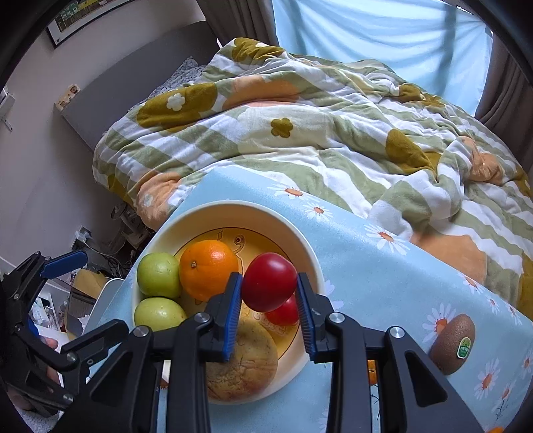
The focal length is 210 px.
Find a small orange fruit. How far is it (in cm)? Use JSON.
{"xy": [208, 262], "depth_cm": 16.7}
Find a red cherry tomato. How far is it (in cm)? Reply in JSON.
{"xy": [269, 281], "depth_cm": 10.6}
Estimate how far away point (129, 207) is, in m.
1.001
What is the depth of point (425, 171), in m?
0.339
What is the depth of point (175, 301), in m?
0.201
